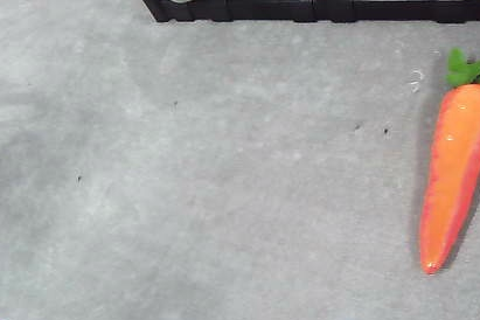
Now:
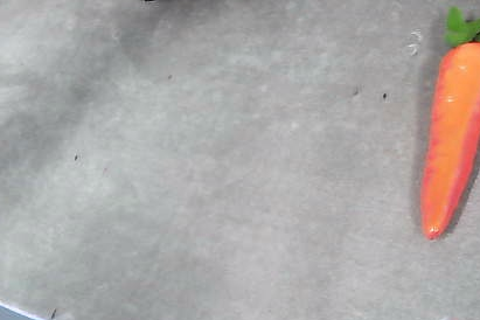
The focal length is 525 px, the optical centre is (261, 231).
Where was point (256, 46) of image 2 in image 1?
[261, 76]
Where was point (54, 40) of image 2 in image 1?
[63, 62]
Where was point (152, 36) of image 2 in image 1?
[160, 63]
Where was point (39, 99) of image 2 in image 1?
[45, 119]
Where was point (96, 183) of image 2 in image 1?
[98, 205]
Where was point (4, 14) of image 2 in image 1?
[14, 34]
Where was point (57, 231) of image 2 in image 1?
[57, 251]
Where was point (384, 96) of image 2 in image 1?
[386, 131]
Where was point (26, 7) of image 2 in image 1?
[36, 28]
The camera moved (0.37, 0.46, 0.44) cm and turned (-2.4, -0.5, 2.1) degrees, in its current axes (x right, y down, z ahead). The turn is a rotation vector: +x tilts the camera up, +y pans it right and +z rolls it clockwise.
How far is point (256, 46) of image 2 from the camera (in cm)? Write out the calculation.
Match in image 1: (261, 76)
Lens distortion: small
Corrected for the turn = (261, 76) rotated by (2.4, 0.5, -2.1) degrees = (259, 52)
Parallax in y = 52 - 46 = 6 px, too small to triangulate
Depth ≈ 48.9 cm
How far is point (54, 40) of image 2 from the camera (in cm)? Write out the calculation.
Match in image 1: (63, 62)
Lens distortion: small
Corrected for the turn = (63, 62) rotated by (2.4, 0.5, -2.1) degrees = (59, 45)
Parallax in x = 59 - 54 = 5 px, too small to triangulate
Depth ≈ 61.5 cm
